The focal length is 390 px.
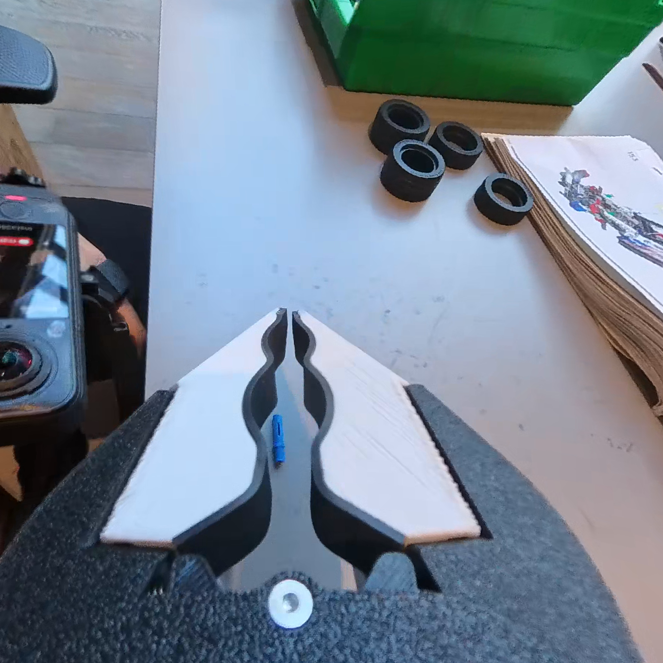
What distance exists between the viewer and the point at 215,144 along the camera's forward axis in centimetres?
28.8

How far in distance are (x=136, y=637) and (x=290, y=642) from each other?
0.019 m

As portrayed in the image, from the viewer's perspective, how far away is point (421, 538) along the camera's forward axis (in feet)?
0.210

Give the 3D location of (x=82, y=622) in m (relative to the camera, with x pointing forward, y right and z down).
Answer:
(0.047, -0.034, 0.039)

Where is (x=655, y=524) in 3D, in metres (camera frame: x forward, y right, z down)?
(0.233, 0.180, 0.109)

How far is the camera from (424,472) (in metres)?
0.076

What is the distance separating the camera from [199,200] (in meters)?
0.258

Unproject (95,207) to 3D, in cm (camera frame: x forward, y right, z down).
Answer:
(35.7, -22.4, -11.7)

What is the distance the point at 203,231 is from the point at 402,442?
21.0 centimetres

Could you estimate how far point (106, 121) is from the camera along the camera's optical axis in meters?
1.204

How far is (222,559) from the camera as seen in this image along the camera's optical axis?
0.066m

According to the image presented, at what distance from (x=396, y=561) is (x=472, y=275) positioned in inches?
10.27

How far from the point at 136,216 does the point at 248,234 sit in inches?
7.51

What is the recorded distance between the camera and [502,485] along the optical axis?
7.5cm

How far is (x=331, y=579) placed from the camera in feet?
0.563

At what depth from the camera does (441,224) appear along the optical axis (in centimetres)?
31.1
